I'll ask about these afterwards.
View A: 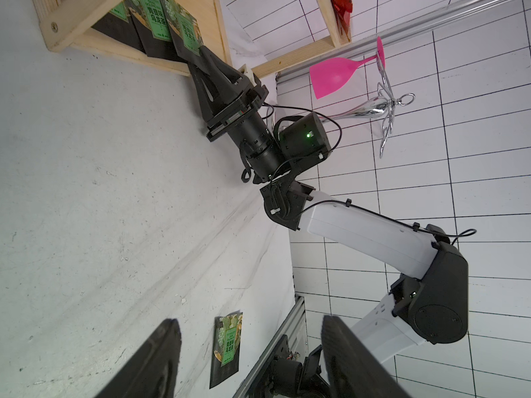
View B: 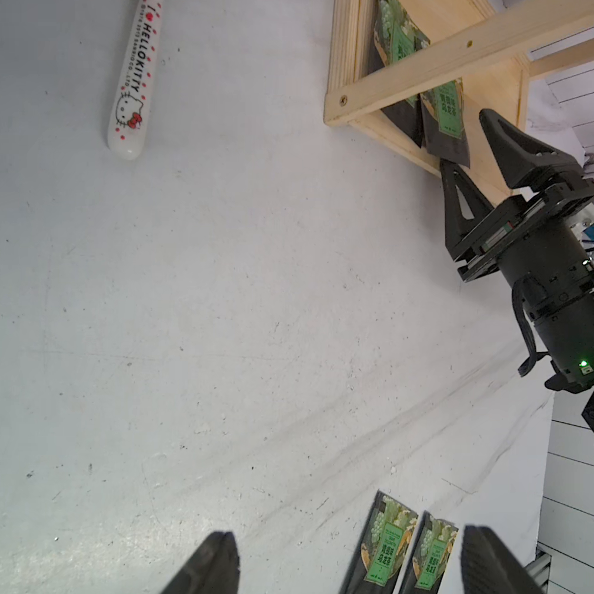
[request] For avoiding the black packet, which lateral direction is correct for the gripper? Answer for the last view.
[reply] left
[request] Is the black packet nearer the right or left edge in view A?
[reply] left
